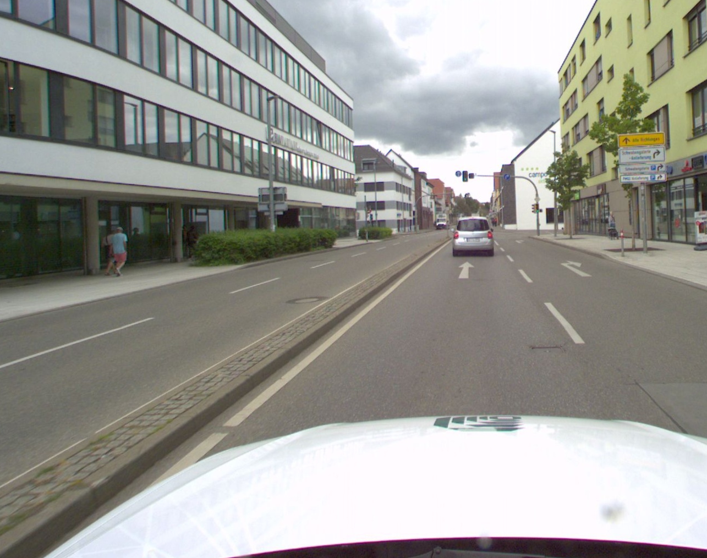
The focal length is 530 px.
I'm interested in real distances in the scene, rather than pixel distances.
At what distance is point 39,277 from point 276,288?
1175cm

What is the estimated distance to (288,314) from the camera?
31.0ft

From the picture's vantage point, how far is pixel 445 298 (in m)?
10.1

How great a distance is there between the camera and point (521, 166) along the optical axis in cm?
7338

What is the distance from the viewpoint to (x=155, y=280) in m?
18.8

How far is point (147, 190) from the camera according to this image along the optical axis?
21432mm

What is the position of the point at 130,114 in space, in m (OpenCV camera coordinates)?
(-9.47, -7.24, 25.46)

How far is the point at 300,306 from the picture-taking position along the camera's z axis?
10202 millimetres

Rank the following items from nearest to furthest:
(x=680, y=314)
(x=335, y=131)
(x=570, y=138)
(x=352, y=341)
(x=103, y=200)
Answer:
(x=352, y=341)
(x=680, y=314)
(x=103, y=200)
(x=570, y=138)
(x=335, y=131)

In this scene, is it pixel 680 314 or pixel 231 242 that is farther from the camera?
pixel 231 242

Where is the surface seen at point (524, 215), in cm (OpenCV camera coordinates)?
(2492, -896, 7400)

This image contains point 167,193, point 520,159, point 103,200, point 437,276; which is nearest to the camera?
point 437,276

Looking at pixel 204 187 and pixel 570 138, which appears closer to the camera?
pixel 204 187

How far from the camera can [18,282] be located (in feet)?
65.0

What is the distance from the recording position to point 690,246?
19383 mm

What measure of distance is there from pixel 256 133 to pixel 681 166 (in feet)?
82.2

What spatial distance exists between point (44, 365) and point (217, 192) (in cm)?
2363

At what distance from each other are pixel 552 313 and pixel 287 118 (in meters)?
35.7

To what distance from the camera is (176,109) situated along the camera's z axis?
26.2 meters

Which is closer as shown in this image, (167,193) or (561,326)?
(561,326)

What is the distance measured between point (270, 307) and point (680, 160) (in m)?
18.0

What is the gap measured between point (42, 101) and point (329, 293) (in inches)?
710

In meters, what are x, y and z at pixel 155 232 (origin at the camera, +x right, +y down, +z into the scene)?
(-9.40, -2.45, 29.25)
